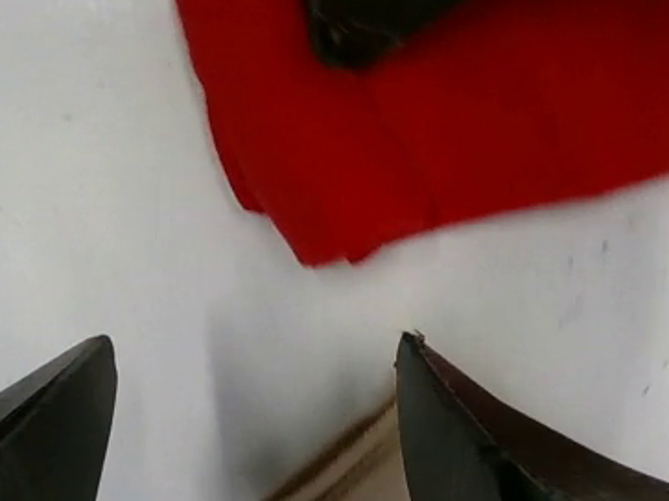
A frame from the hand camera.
### depth of the spot at pixel <457, 455>
Roughly 97 mm.

### Estimate the camera's range to the spot at pixel <96, 186>.
The spot at pixel <96, 186> sits about 196 mm away.

### Find the depth of the spot at pixel <238, 198>.
Estimated at 195 mm.

### checking depth order, the spot at pixel <548, 116> or the spot at pixel <443, 361> nearer the camera?
The spot at pixel <443, 361>, by the look of it.

